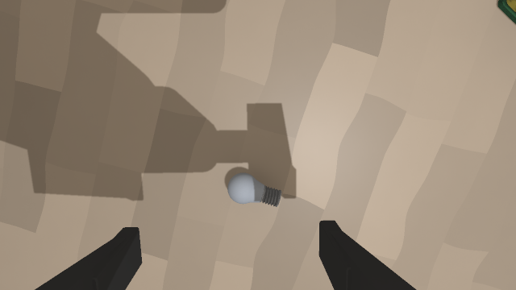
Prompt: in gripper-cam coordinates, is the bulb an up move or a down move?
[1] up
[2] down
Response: [1]

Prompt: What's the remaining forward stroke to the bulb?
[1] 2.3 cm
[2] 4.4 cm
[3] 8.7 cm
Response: [2]

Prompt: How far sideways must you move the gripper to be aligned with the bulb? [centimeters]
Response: Right 1.1 cm.

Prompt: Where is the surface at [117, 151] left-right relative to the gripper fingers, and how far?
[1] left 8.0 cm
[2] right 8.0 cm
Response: [1]

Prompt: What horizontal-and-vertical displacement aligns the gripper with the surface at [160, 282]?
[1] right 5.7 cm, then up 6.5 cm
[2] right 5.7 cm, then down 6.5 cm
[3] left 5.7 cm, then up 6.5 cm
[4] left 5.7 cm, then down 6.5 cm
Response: [4]

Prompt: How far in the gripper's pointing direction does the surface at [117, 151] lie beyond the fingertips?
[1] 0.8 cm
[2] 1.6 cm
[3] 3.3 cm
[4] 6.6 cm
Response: [4]

